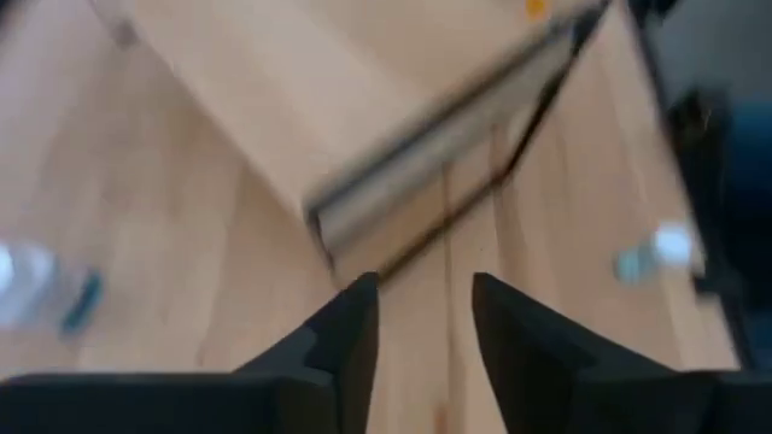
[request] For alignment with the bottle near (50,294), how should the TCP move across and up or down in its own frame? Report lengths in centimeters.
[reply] Move the gripper 25.1 cm left and 8.8 cm down.
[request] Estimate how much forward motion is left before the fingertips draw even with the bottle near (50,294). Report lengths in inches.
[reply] About 5.6 in along the axis.
